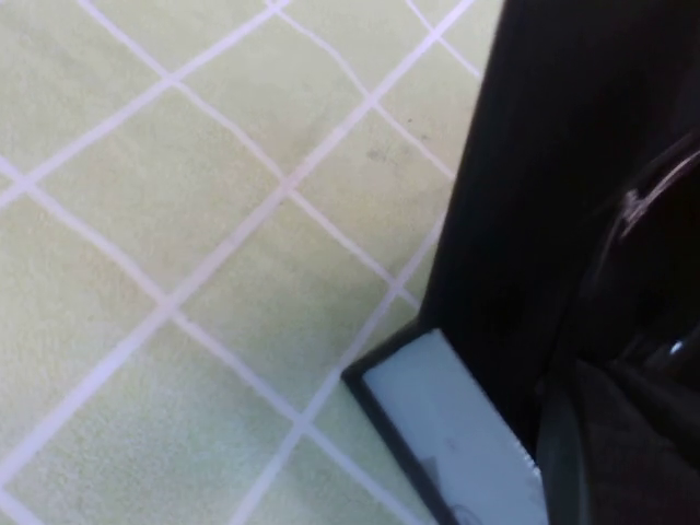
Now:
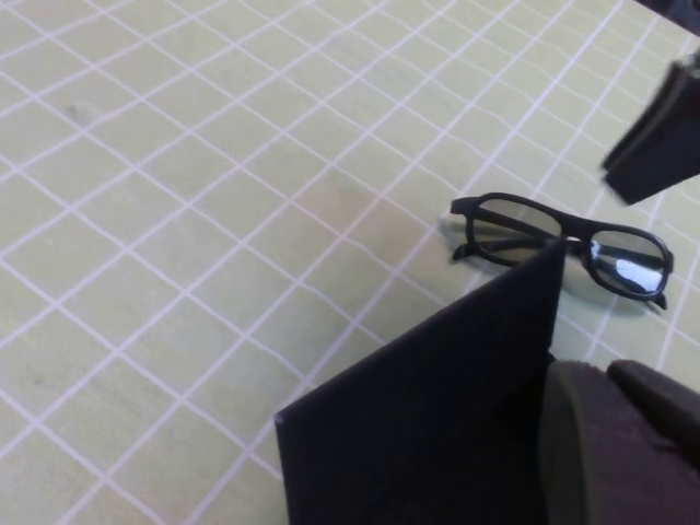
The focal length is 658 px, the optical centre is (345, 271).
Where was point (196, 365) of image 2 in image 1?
[194, 34]
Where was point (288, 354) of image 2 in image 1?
[343, 55]
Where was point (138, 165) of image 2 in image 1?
out of view
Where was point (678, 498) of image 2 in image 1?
on the gripper
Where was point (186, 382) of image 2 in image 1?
[179, 56]
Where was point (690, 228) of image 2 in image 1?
out of view
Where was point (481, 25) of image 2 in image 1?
out of view
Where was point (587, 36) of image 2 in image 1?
out of view
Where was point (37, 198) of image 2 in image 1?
out of view
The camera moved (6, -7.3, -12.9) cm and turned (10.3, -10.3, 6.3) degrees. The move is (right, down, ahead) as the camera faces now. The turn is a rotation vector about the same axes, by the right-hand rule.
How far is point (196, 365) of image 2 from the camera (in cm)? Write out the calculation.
In image 1: (194, 34)
Lens distortion: small
Without the rotation = (194, 34) rotated by (-10.3, 10.3, -6.3) degrees = (302, 175)
Disparity in y = 175 − 365 = -190 px
Pixels from centre = 175 − 271 = -96 px
Depth = (focal length × move down − pixels from centre × move ahead) / disparity = (658 × (-7.3) − (-96) × (-12.9)) / (-190) = (-4803.4 − 1238.4) / (-190) = -6041.8 / (-190) = 31.8 cm
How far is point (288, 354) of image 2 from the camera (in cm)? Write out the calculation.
In image 1: (343, 55)
Lens distortion: small
Without the rotation = (343, 55) rotated by (-10.3, 10.3, -6.3) degrees = (443, 173)
Disparity in y = 173 − 354 = -181 px
Pixels from centre = 173 − 271 = -98 px
Depth = (focal length × move down − pixels from centre × move ahead) / disparity = (658 × (-7.3) − (-98) × (-12.9)) / (-181) = (-4803.4 − 1264.2) / (-181) = -6067.6 / (-181) = 33.5 cm
